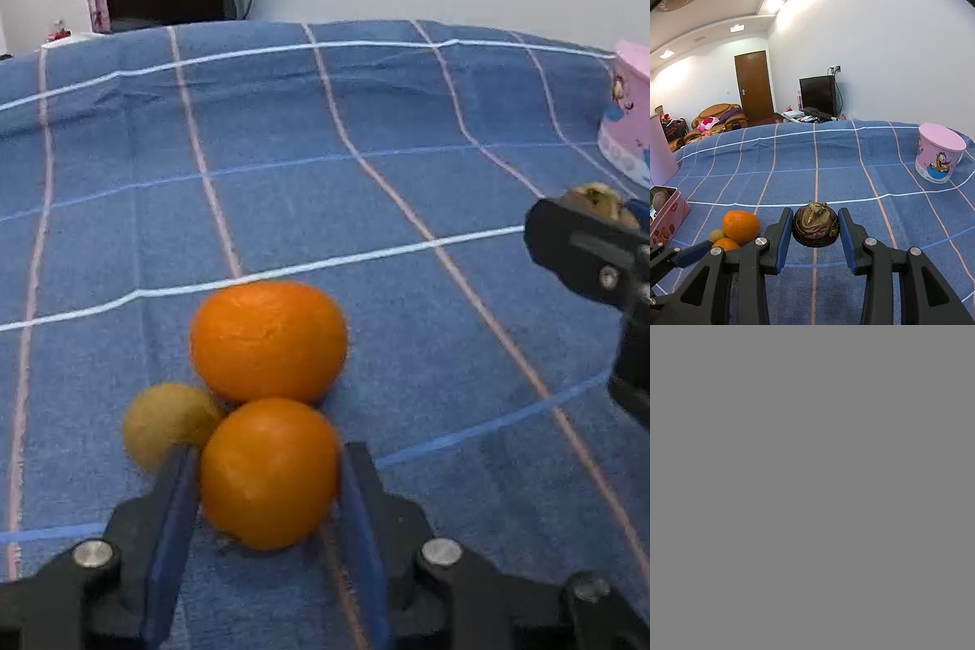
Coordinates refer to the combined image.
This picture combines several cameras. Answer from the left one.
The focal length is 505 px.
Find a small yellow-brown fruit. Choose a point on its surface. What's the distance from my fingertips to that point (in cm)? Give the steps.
Where the fingertips would meet: pixel (265, 460), depth ~ 13.1 cm
Small yellow-brown fruit: pixel (166, 423), depth ~ 13.2 cm
Ahead = object depth - fingertip depth = 13.2 - 13.1 = 0.1 cm
Right of the fingertips ~ -2.7 cm
Down from the fingertips ~ -1.0 cm
Straight-line distance = sqrt(ahead**2 + right**2 + down**2) = sqrt(0.1**2 + (-2.7)**2 + (-1.0)**2) = 2.9 cm
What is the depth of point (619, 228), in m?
0.09
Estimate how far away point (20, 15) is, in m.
2.77
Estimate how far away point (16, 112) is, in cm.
26.9
